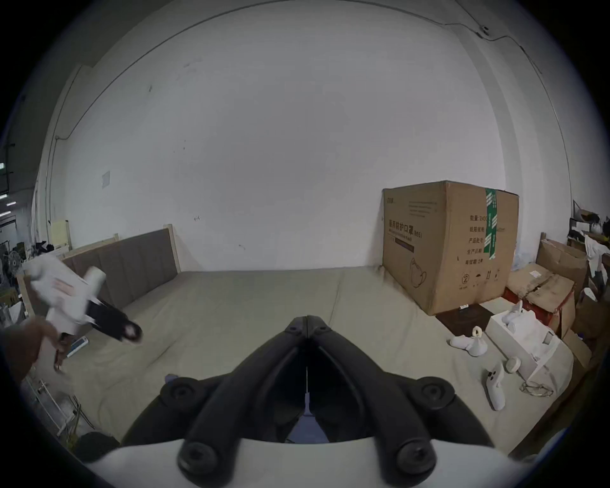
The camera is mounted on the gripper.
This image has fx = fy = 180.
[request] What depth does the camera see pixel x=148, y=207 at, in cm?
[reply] Pixel x=148, y=207 is at a depth of 112.4 cm.
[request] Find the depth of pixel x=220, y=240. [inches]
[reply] Looking through the camera, pixel x=220, y=240 is about 45.6 in away.
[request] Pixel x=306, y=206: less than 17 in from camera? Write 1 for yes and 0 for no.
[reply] 0
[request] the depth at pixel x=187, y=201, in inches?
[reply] Pixel x=187, y=201 appears at a camera distance of 43.5 in.
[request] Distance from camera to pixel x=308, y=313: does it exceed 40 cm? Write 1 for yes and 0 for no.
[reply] 1
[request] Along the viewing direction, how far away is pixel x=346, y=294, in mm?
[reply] The estimated depth of pixel x=346, y=294 from the camera is 796 mm.
